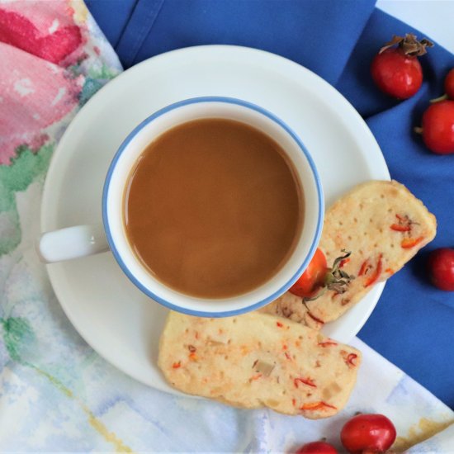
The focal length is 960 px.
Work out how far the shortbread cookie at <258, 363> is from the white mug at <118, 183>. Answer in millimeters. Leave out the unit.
108
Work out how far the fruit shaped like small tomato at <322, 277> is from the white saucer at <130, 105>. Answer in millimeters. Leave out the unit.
108
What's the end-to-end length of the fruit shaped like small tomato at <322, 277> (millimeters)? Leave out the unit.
30
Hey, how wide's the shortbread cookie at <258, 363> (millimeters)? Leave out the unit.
41
